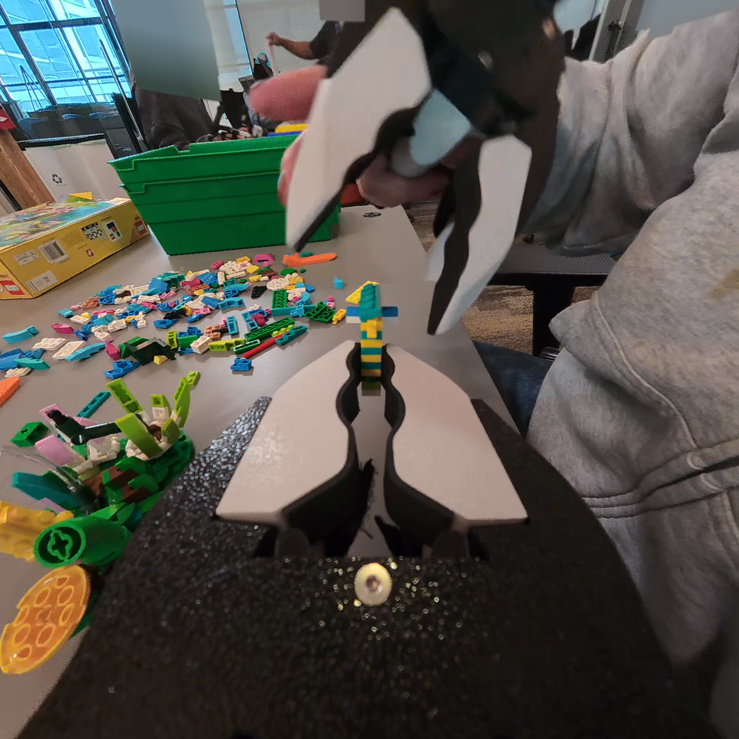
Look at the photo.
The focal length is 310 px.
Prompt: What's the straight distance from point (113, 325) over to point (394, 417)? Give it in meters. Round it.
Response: ~0.36 m

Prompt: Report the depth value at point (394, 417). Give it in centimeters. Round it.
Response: ~10 cm

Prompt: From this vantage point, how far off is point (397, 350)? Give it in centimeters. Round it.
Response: ~12 cm

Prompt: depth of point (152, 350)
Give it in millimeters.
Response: ~283 mm

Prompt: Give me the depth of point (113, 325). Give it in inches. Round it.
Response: ~13 in

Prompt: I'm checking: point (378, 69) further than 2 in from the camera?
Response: yes

